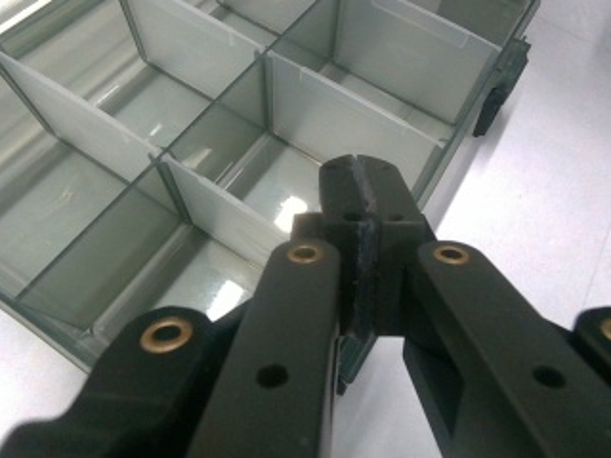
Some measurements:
Prompt: Pixel (281, 199) is how far from the camera?
Options: 29.2 centimeters | 15.5 centimeters
Response: 15.5 centimeters

Prompt: Pixel (598, 296) is how far from the camera?
Options: 4.1 centimeters | 7.7 centimeters | 14.4 centimeters | 27.1 centimeters
Response: 14.4 centimeters

Prompt: Pixel (77, 298) is how far from the camera?
Options: 24.0 centimeters | 11.6 centimeters | 5.6 centimeters | 2.7 centimeters
Response: 11.6 centimeters

Prompt: Pixel (178, 212) is how far from the camera?
Options: 19.7 centimeters | 13.9 centimeters
Response: 13.9 centimeters

Prompt: Pixel (300, 128) is how far from the camera?
Options: 15.1 centimeters | 9.8 centimeters | 23.3 centimeters
Response: 15.1 centimeters

Prompt: Pixel (348, 436) is how far from the camera?
Options: 2.7 centimeters | 12.2 centimeters | 5.7 centimeters
Response: 12.2 centimeters

Prompt: Measure the straight-line distance from pixel (461, 296) to pixel (281, 199).
Options: 9.9 centimeters | 19.5 centimeters
Response: 9.9 centimeters

